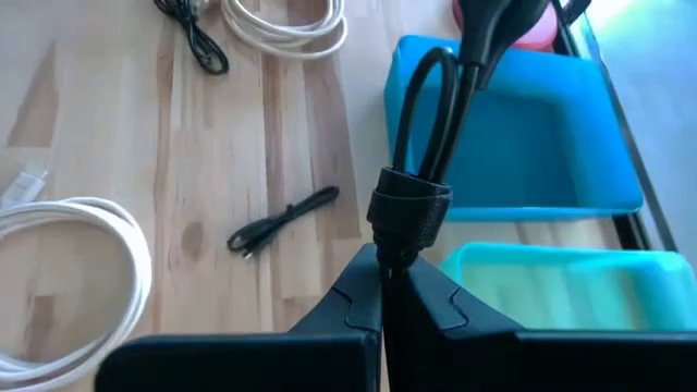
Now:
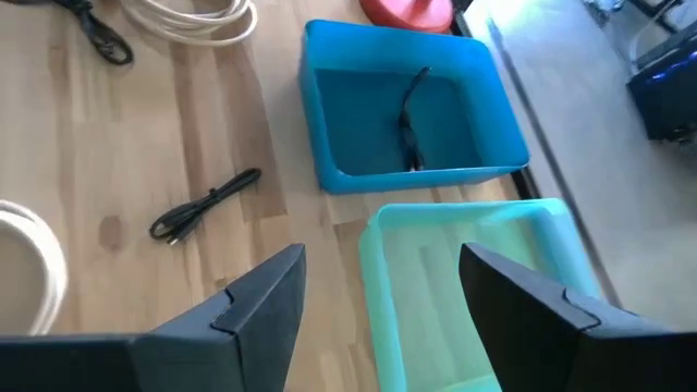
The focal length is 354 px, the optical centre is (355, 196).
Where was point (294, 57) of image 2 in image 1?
[382, 71]
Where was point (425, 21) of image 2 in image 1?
[526, 36]
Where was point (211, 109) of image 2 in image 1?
[296, 122]
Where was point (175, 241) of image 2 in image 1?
[250, 255]
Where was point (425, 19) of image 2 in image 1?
[526, 34]
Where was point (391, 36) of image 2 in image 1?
hidden
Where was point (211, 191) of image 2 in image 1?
[288, 207]
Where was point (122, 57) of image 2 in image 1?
[218, 67]
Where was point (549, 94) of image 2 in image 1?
[649, 114]
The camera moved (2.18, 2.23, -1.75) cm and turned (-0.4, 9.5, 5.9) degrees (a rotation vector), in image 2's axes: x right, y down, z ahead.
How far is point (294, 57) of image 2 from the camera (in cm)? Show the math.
In image 1: (382, 71)
Lens distortion: small
Without the rotation = (382, 71) rotated by (0.4, -9.5, -5.9) degrees = (310, 69)
Parallax in x = 310 - 294 = 16 px
Pixels from centre = 310 - 355 = -45 px
Depth = (focal length * move right - pixels from centre * move ahead) / parallax = (354 * 2.18 - (-45) * (-1.75)) / 16 = (771.72 - 78.75) / 16 = 692.97 / 16 = 43.3 cm
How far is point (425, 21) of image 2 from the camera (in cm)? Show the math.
In image 1: (526, 36)
Lens distortion: small
Without the rotation = (526, 36) rotated by (0.4, -9.5, -5.9) degrees = (443, 30)
Parallax in x = 443 - 425 = 18 px
Pixels from centre = 443 - 355 = 88 px
Depth = (focal length * move right - pixels from centre * move ahead) / parallax = (354 * 2.18 - 88 * (-1.75)) / 18 = (771.72 - (-154)) / 18 = 925.72 / 18 = 51.4 cm
